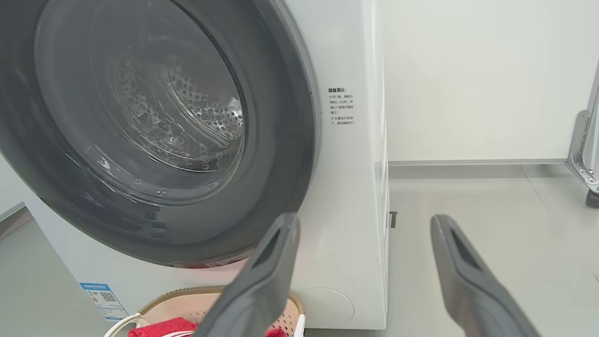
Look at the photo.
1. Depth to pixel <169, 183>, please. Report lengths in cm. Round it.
46cm
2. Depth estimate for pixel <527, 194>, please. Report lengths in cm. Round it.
81cm
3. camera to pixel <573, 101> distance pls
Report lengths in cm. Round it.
76cm
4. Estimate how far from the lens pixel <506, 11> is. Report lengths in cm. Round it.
72cm
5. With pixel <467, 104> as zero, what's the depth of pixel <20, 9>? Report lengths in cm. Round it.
-48cm
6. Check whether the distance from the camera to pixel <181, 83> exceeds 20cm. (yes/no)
yes
